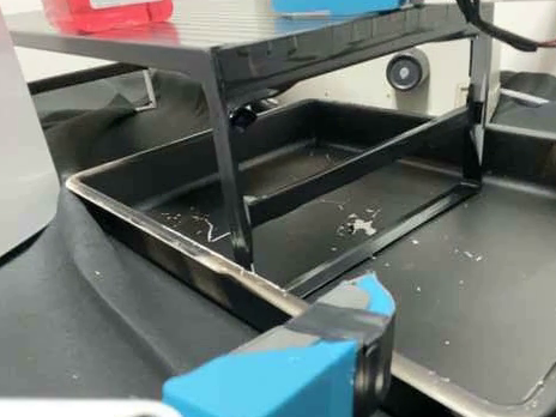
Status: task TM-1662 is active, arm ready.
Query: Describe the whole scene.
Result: A black rack with a slatted top stands in a shallow black tray dotted with small whitish bits. Part of a red item and part of a blue item are visible on top of the rack, and dark cloth lies around the tray. Blue and black gripper parts reach in from the bottom edge, and a pale surface with a round black knob is in the background.
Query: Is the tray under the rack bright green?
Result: No, that tray is black.
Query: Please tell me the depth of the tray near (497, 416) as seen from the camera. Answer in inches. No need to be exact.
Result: About 7 in.
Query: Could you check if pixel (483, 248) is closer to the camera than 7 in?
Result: No.
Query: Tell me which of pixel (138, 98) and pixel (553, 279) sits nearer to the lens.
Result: Pixel (553, 279).
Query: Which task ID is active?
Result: The active task ID is TM-1662.
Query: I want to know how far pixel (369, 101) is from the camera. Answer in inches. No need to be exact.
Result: About 24 in.
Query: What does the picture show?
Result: A black metal rack stands in a dark tray scattered with small pale scraps, with a blue and black gripper in the foreground.
